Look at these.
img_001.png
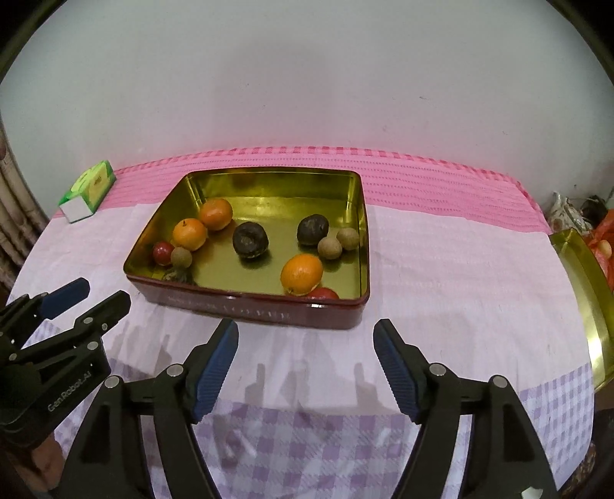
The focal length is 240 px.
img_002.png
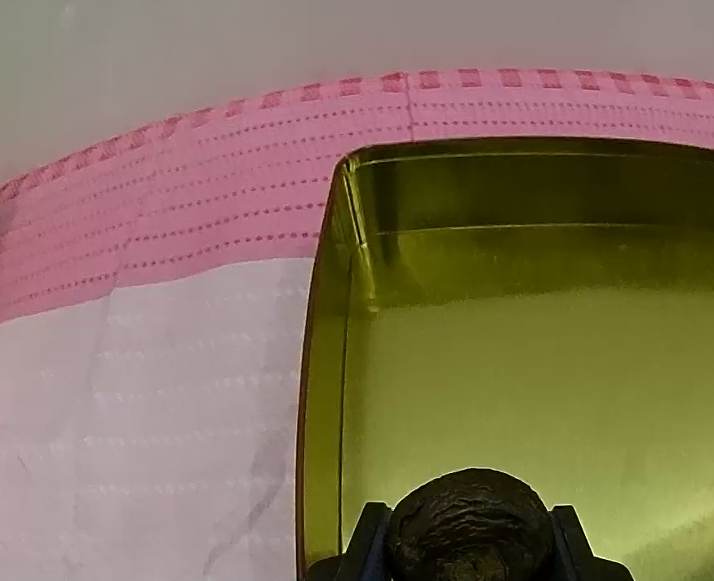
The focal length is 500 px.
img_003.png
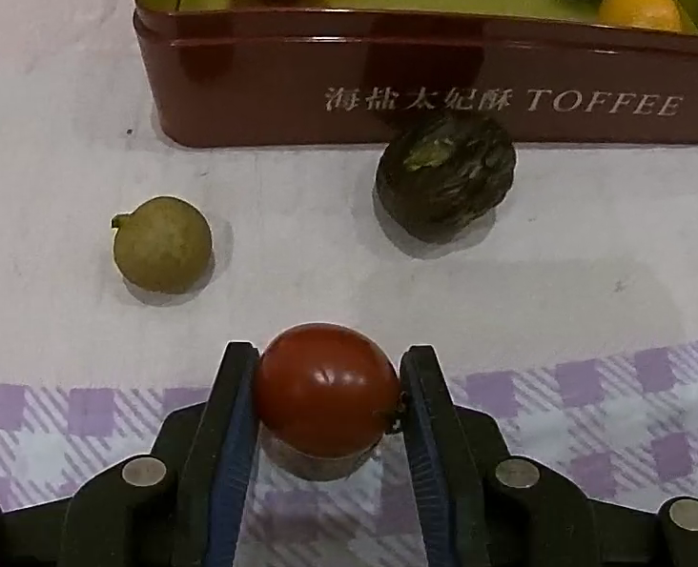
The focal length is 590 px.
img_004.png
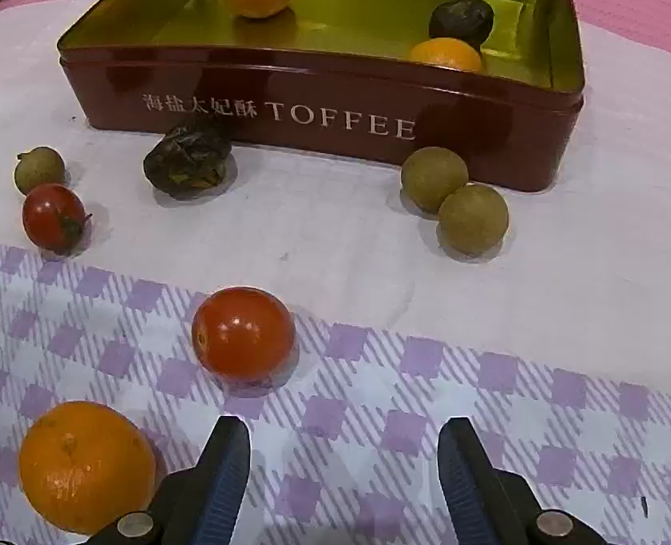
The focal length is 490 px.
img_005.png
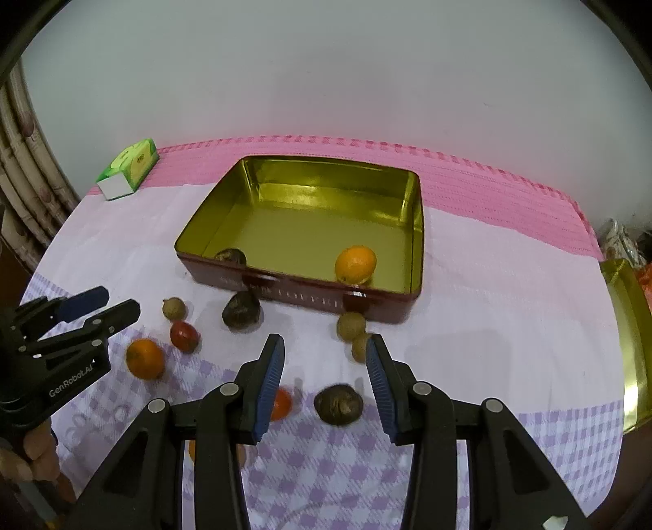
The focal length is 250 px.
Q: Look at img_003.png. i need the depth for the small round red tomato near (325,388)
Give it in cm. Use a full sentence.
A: The z-distance from the camera to the small round red tomato near (325,388) is 10.7 centimeters.
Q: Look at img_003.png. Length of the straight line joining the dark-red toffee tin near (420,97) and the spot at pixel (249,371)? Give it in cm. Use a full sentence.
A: Measured in 3D, the distance from the dark-red toffee tin near (420,97) to the spot at pixel (249,371) is 9.6 centimeters.
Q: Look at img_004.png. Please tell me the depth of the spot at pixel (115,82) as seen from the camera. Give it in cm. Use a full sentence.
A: As far as I can tell, the spot at pixel (115,82) is 20.0 centimeters from the camera.
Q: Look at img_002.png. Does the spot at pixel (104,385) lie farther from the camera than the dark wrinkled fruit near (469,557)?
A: Yes.
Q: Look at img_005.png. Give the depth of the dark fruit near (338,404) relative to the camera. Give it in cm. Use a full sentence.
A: The distance between the lens and the dark fruit near (338,404) is 16.6 centimeters.
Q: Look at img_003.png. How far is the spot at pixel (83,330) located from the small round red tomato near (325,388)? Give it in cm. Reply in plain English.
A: Straight-line distance, the spot at pixel (83,330) to the small round red tomato near (325,388): 7.8 centimeters.
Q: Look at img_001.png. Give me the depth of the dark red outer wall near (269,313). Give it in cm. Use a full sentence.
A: The distance from the camera to the dark red outer wall near (269,313) is 18.9 centimeters.
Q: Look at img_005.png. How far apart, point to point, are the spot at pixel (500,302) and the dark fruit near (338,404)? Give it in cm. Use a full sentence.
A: Measured point to point, the spot at pixel (500,302) and the dark fruit near (338,404) are 20.2 centimeters apart.
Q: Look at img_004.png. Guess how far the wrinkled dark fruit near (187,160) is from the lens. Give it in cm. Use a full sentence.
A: Looking through the camera, the wrinkled dark fruit near (187,160) is about 17.9 centimeters away.
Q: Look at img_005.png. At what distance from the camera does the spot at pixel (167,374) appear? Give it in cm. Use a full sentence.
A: As far as I can tell, the spot at pixel (167,374) is 19.8 centimeters from the camera.
